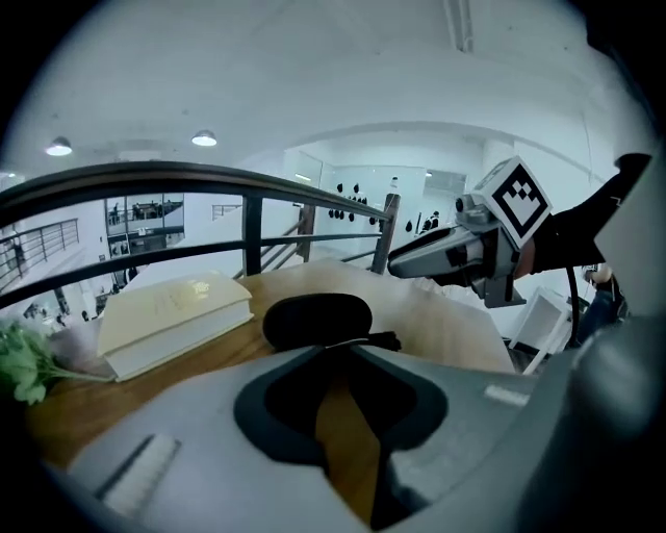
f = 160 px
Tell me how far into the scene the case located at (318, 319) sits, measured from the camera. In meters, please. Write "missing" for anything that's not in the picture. 0.17 m
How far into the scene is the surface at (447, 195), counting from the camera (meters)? 3.38 m
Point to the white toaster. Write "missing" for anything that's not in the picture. missing
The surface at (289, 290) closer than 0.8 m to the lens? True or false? True
